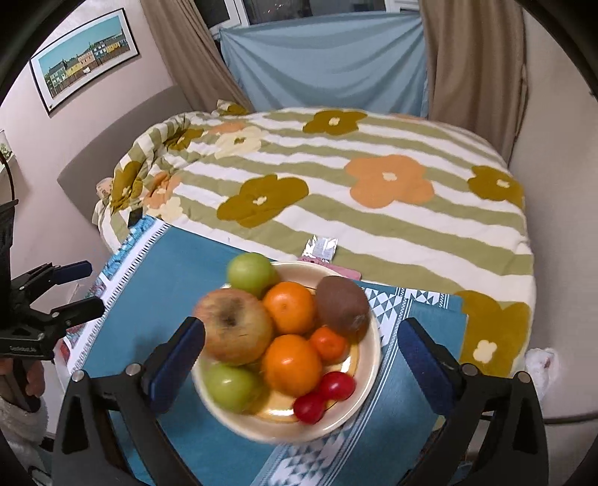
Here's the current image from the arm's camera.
Between the brown kiwi near (343, 307) and the flowered striped blanket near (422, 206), the more distant from the lens is the flowered striped blanket.
The width across the brown kiwi near (343, 307) works out to 4.8 cm.
The brown kiwi near (343, 307) lies at a distance from the flowered striped blanket near (422, 206) of about 50.2 cm.
